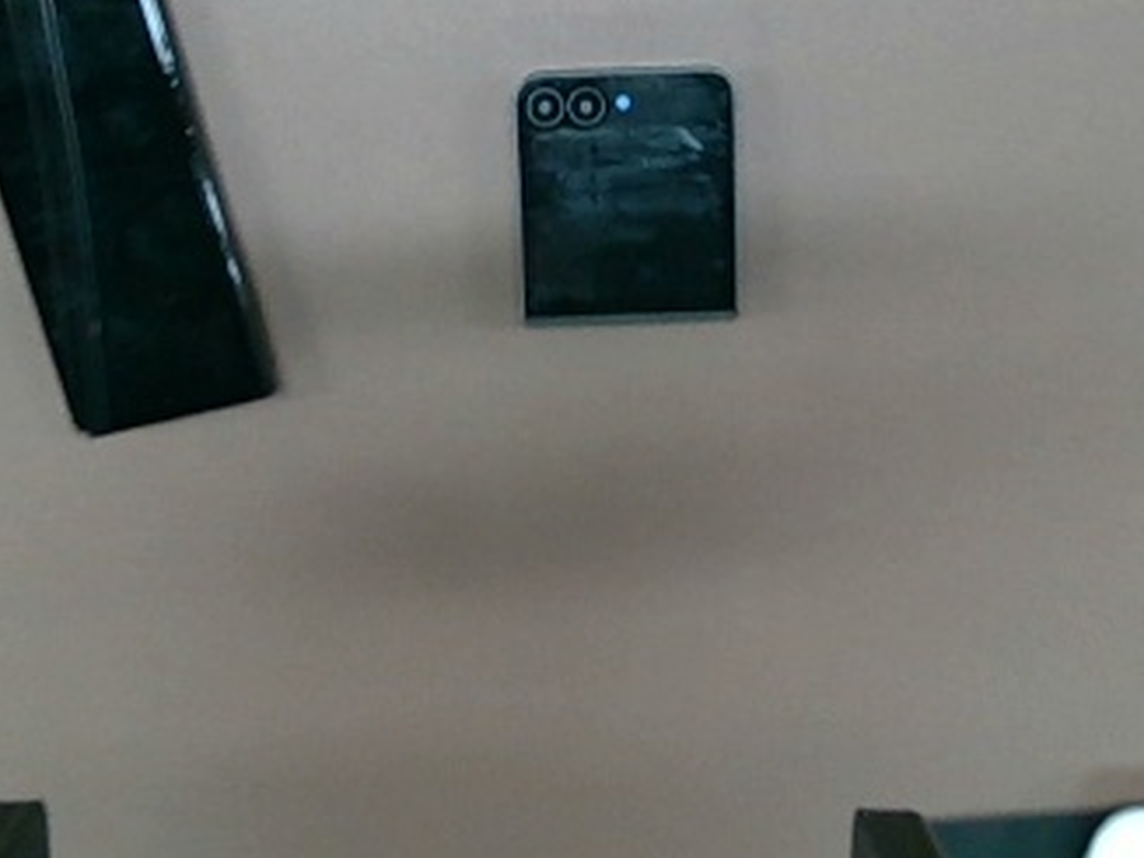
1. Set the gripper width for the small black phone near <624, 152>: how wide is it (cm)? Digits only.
6.9
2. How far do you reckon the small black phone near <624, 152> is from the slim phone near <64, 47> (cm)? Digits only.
18.5
